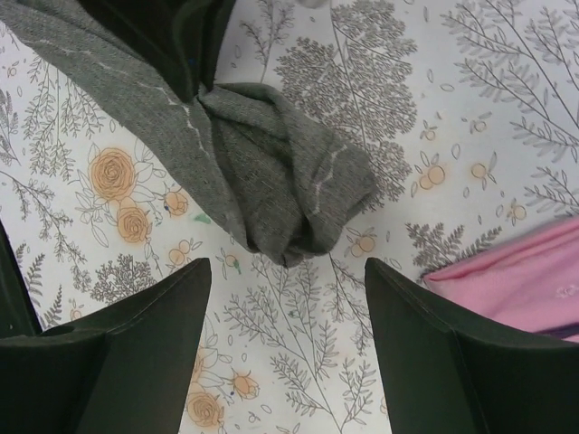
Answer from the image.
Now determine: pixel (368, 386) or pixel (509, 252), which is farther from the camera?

pixel (368, 386)

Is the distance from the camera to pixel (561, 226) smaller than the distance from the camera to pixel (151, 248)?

yes

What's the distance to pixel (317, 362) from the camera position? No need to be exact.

approximately 24cm

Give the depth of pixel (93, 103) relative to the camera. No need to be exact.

approximately 27cm

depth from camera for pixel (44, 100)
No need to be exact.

approximately 27cm

